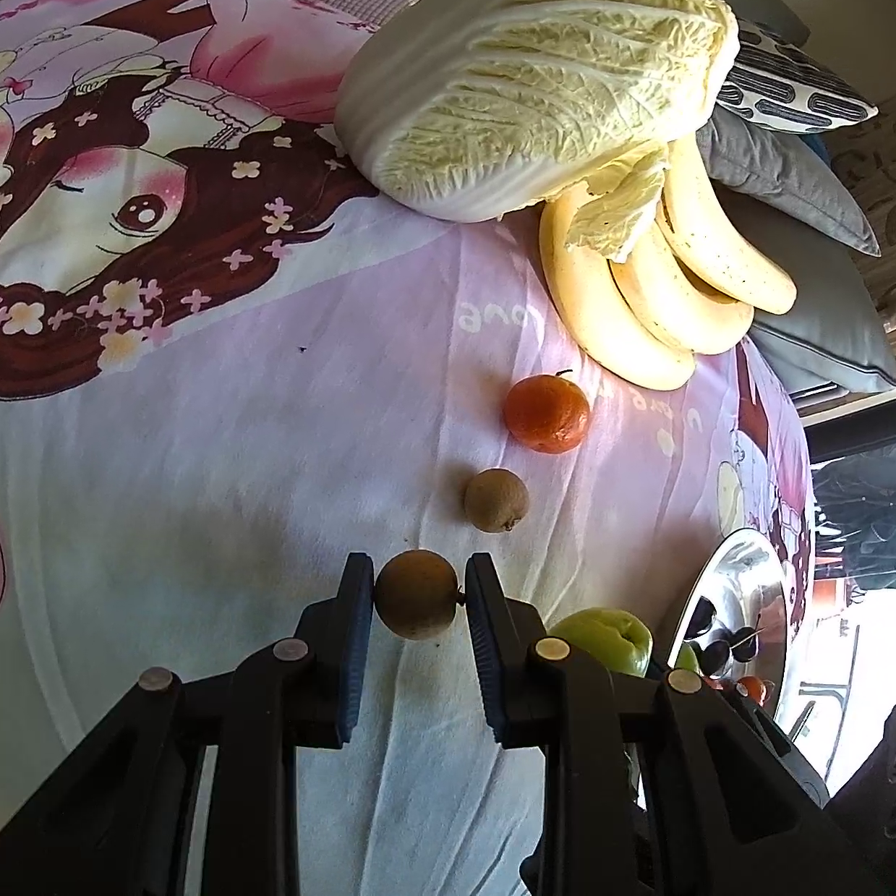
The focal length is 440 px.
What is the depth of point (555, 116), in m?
0.110
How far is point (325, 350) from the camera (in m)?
0.159
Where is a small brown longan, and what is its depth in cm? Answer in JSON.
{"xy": [417, 593], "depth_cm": 11.2}
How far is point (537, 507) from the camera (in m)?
0.192
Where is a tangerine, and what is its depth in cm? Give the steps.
Position in the image: (547, 414)
Endpoints: (506, 430), (586, 398)
Span in the image = sqrt((586 - 506)**2 + (430 - 398)**2) = 86 px
Physical span ~ 3.7 cm
Depth = focal length * physical span / span in the image = 440 * 3.7 / 86 = 18.9 cm
